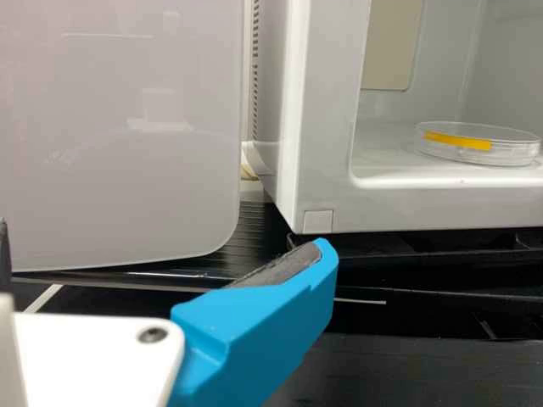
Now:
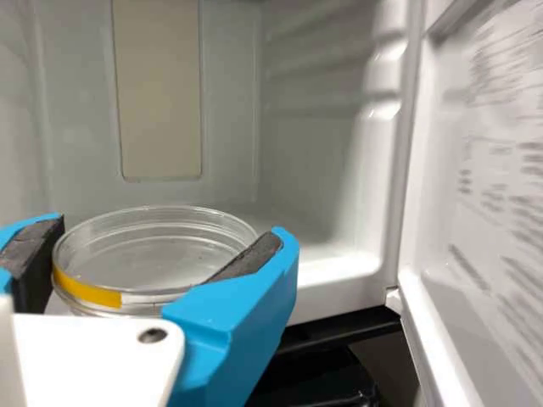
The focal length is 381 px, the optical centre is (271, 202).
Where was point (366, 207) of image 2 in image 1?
out of view
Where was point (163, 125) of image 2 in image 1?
[383, 31]
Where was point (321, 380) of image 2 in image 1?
out of view
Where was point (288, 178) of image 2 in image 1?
[523, 88]
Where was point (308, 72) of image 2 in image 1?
out of view
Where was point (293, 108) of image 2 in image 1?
out of view
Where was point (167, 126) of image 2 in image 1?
[387, 33]
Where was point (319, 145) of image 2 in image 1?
out of view
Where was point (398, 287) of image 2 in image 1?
out of view
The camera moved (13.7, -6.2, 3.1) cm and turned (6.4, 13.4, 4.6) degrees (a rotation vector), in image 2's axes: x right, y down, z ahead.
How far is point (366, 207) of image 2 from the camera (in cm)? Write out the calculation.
In image 1: out of view, so can't triangulate
Estimated depth ≈ 31.7 cm
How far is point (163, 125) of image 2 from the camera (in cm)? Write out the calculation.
In image 1: (383, 31)
Lens distortion: small
With the camera's turn undone = (383, 31) rotated by (-6.4, -13.4, -4.6) degrees = (277, 81)
Shift in x = 277 - 163 = 114 px
Pixels from centre = 277 - 271 = 6 px
Depth = (focal length × move right - pixels from centre × move ahead) / shift = (381 × 13.7 - 6 × 3.1) / 114 = (5219.7 - 18.6) / 114 = 5201.1 / 114 = 45.6 cm
